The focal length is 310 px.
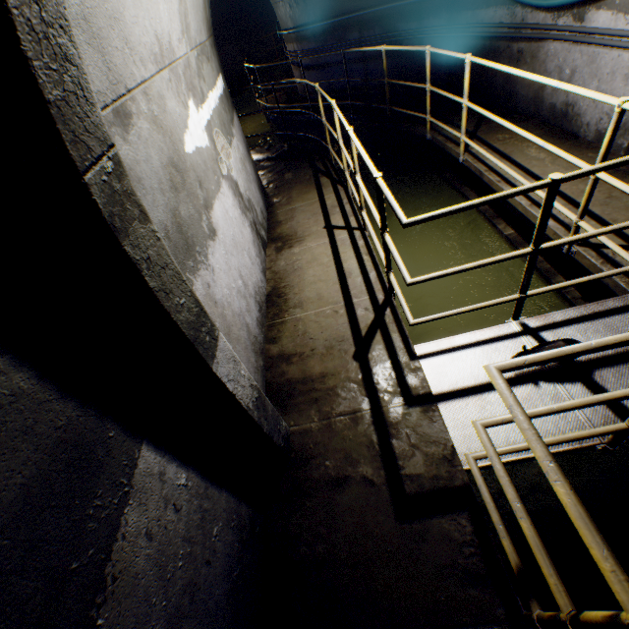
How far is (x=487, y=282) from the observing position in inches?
170

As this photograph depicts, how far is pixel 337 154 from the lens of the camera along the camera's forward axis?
343 inches

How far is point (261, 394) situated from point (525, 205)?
369 cm

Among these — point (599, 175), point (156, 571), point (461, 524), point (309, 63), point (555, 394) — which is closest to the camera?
point (156, 571)

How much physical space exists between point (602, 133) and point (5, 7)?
18.7ft

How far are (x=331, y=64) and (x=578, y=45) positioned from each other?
6358mm

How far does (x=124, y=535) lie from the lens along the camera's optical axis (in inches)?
41.6

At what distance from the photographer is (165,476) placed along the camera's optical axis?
1.32 metres

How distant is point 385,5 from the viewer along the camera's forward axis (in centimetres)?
668

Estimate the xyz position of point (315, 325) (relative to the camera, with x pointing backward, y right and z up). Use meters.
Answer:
(-3.26, 0.02, -0.12)

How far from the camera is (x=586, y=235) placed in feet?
7.09

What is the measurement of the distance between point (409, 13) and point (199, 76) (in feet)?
19.8

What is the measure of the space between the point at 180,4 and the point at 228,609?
165 inches

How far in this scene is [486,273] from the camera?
444 cm

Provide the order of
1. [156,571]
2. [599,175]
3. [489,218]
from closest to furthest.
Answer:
[156,571], [599,175], [489,218]

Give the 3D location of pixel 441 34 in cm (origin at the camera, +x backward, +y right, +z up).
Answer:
(-602, 244, 535)

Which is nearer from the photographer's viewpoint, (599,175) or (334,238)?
(599,175)

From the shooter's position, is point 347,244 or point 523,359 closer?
point 523,359

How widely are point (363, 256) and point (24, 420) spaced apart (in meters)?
3.45

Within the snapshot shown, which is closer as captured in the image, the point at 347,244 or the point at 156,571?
the point at 156,571

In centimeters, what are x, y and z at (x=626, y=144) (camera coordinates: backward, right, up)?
(-374, 371, 202)

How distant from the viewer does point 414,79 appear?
287 inches

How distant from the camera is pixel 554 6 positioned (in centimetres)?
399
